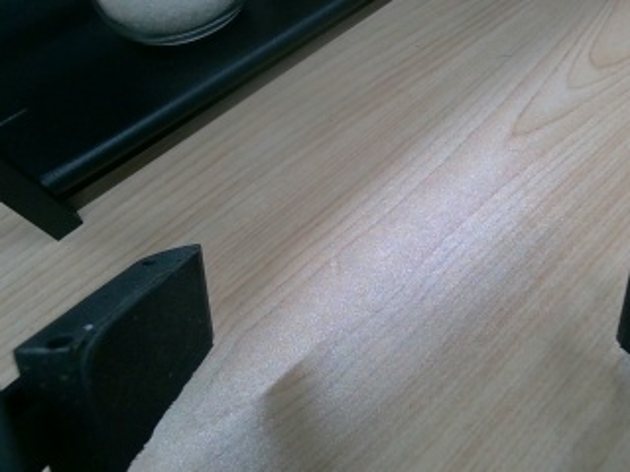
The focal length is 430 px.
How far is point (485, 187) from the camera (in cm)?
13.2
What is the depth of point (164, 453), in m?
0.103
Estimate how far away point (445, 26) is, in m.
0.182
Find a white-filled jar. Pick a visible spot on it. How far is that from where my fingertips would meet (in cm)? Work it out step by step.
Where the fingertips would meet: at (408, 260), depth: about 11.2 cm
White-filled jar: at (156, 22), depth: about 17.0 cm
Ahead = object depth - fingertip depth = 17.0 - 11.2 = 5.8 cm
Right of the fingertips: about -9.6 cm
Down from the fingertips: about -9.2 cm
Total distance = sqrt(ahead^2 + right^2 + down^2) = sqrt(5.8^2 + (-9.6)^2 + (-9.2)^2) = 14.5 cm
